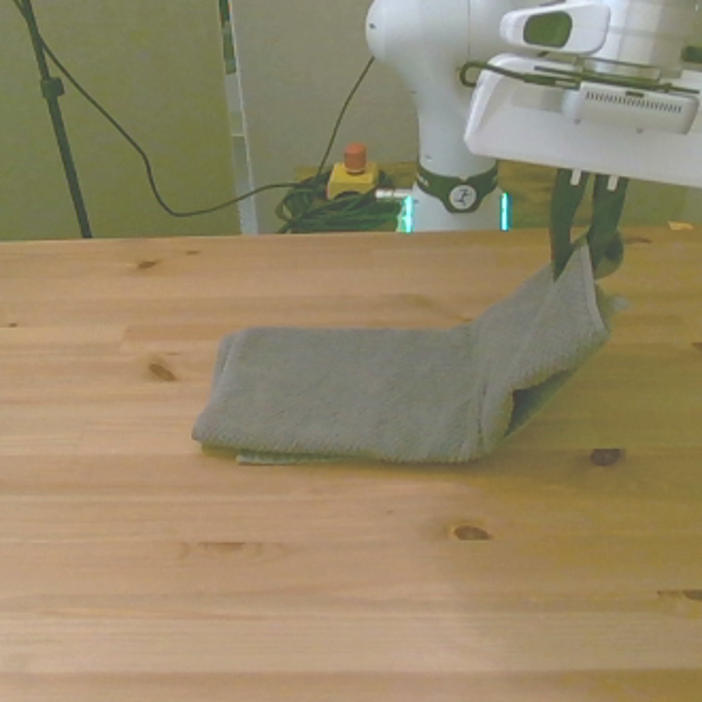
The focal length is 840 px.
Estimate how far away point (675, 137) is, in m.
0.60
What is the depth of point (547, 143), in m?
0.61
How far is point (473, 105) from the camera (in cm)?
60.1
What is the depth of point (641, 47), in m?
0.55
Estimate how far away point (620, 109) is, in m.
0.60
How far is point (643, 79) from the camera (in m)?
0.58
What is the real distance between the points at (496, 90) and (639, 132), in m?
0.11
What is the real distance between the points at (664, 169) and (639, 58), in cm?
8.9
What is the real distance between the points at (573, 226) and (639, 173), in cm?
6.0
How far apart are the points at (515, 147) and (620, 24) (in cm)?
10.7
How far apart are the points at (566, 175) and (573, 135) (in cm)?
3.2
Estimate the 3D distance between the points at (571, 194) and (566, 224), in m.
0.02
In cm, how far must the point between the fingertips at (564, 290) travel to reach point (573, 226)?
5.6
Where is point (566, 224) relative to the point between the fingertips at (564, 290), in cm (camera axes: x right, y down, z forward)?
-0.7, -5.0, -2.9
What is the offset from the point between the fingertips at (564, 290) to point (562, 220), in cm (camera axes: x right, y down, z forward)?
-1.0, -5.3, -3.0
